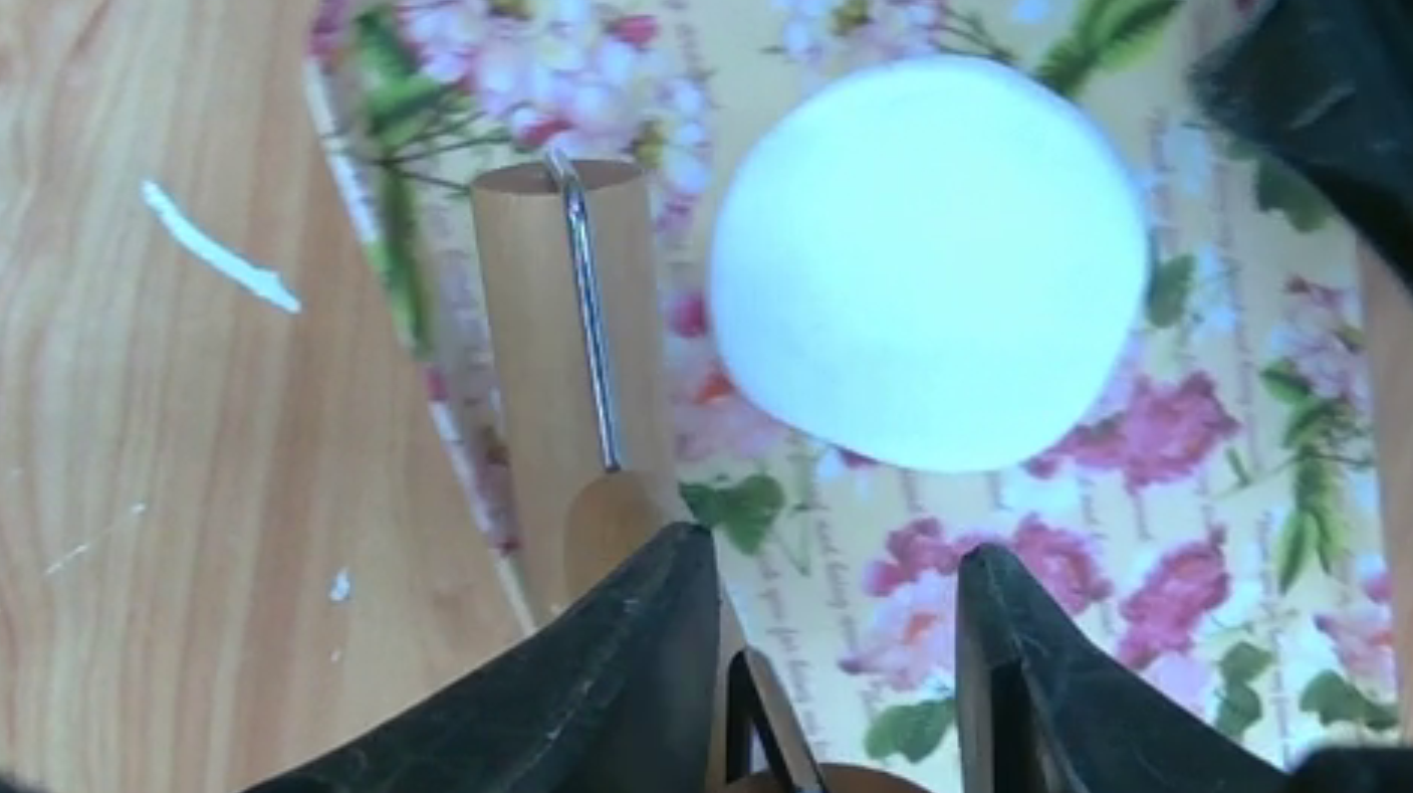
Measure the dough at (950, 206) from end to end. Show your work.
True size ≈ 8.9 cm
Edges: (849, 447), (1008, 69)
Apparent size = √((1008 − 849)² + (447 − 69)²) = 410 px
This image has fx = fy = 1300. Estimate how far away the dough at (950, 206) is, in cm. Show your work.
Depth = focal length × true size / apparent size = 1300 × 8.9 / 410 = 28.2 cm
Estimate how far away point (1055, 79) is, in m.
0.289
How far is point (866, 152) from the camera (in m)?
0.267
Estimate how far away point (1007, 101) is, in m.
0.274
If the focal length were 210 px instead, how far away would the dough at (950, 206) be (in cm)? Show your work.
Depth = focal length × true size / apparent size = 210 × 8.9 / 410 = 4.6 cm
